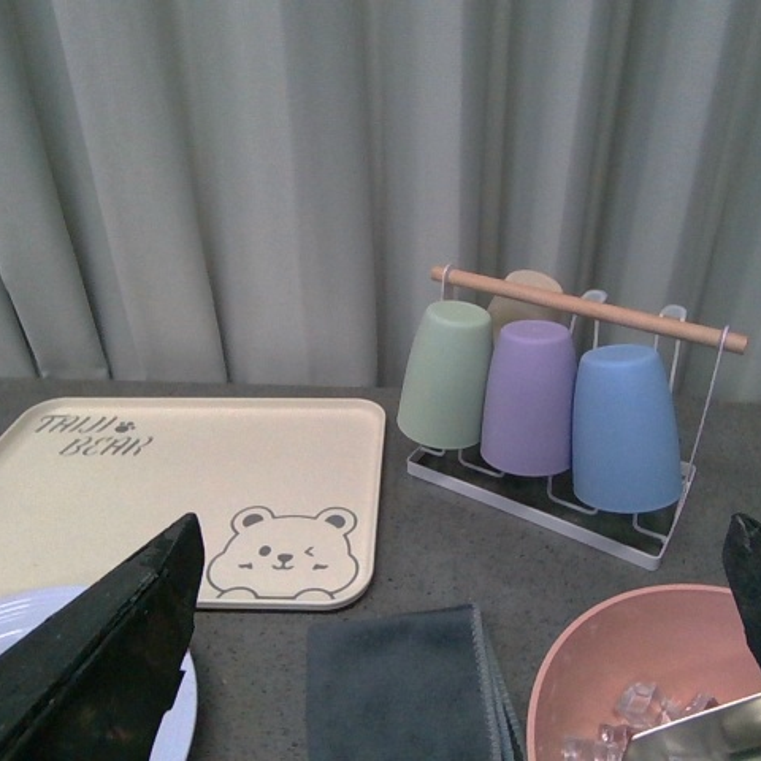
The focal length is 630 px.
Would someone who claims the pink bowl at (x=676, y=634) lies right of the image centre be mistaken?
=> No
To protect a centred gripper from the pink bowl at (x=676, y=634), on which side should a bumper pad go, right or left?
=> Right
